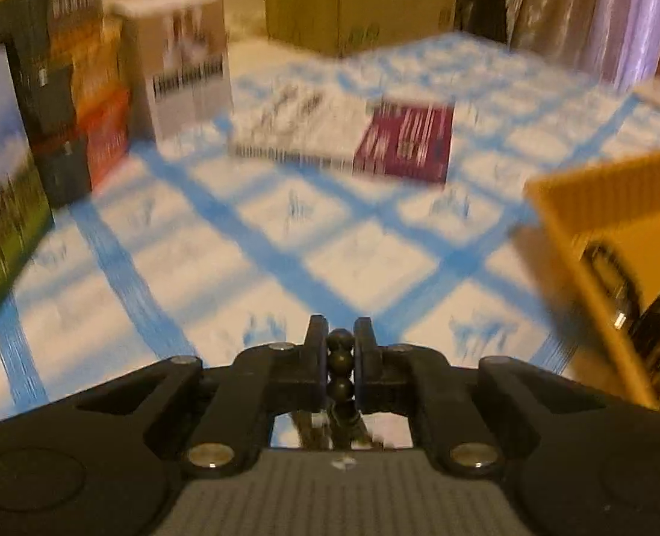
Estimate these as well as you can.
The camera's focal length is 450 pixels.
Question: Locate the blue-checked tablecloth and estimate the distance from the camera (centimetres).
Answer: (211,257), 38.4 centimetres

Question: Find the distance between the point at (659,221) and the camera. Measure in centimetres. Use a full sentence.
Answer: The distance between the lens and the point at (659,221) is 36.8 centimetres.

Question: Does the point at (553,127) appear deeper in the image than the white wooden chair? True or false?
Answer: This image doesn't seem to have a white wooden chair in it.

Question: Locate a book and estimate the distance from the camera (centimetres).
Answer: (349,130), 52.1 centimetres

